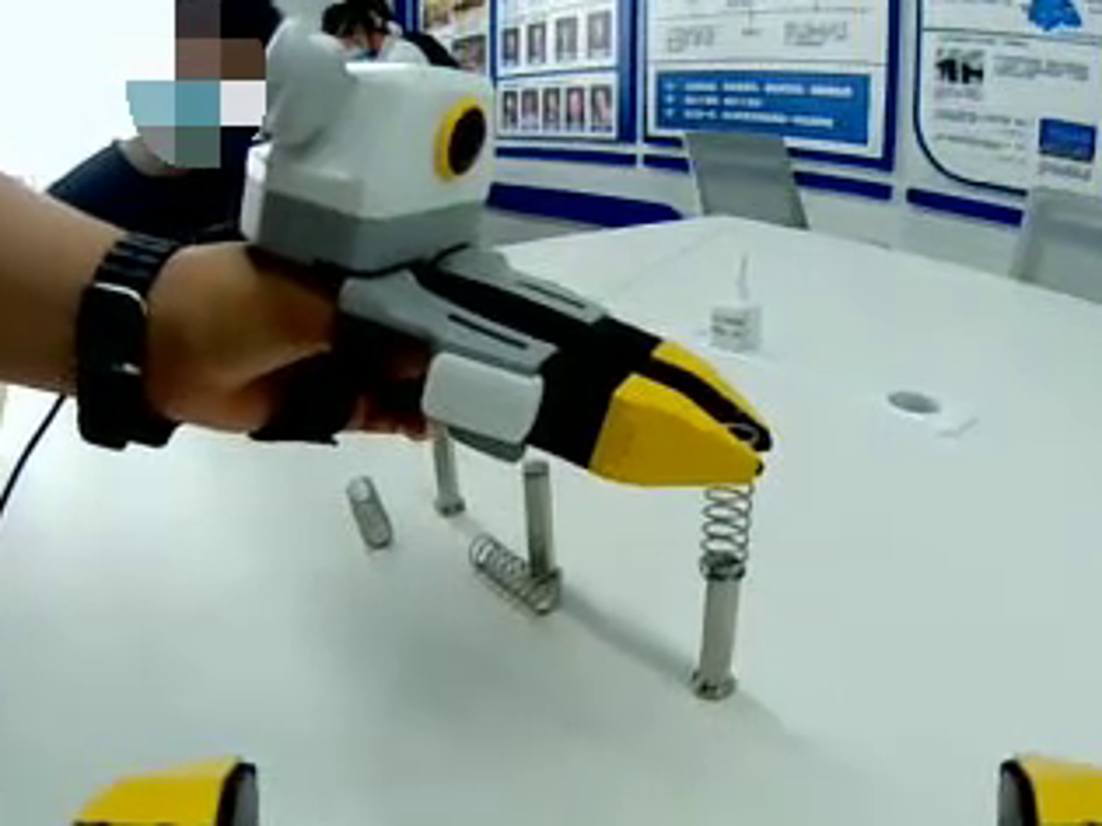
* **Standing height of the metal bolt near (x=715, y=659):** 0.057 m
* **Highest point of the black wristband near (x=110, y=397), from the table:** 0.164 m
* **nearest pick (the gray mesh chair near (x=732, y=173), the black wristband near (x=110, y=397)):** The black wristband
